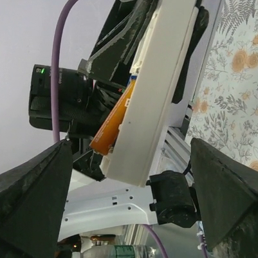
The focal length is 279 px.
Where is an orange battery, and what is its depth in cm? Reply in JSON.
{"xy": [113, 122], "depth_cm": 14.6}
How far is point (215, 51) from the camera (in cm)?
63.8
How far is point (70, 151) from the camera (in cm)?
14.3
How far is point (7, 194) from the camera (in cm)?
7.7
